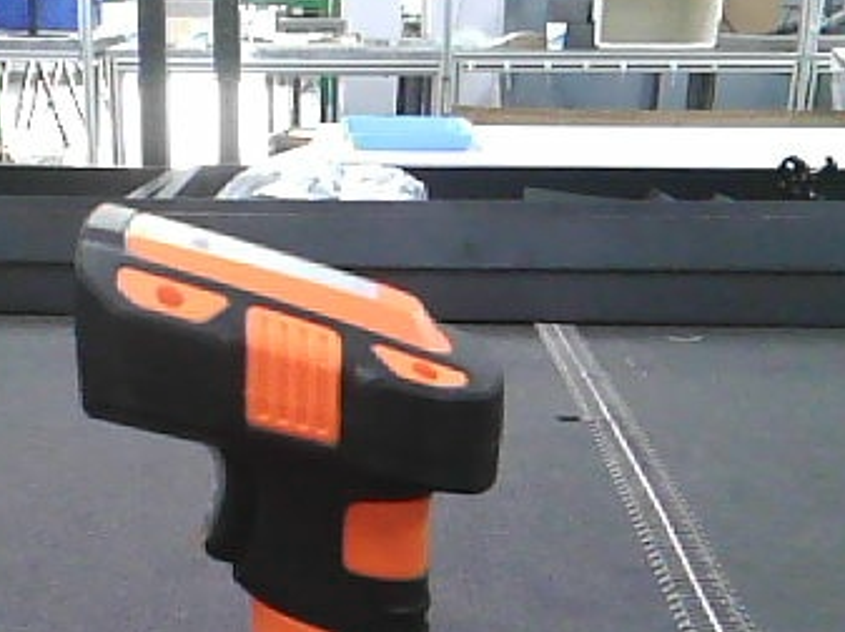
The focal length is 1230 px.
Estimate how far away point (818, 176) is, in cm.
166.8
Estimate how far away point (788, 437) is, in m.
0.671
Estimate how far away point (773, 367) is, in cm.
78.9
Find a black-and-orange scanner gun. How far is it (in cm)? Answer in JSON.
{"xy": [342, 407], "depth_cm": 26.3}
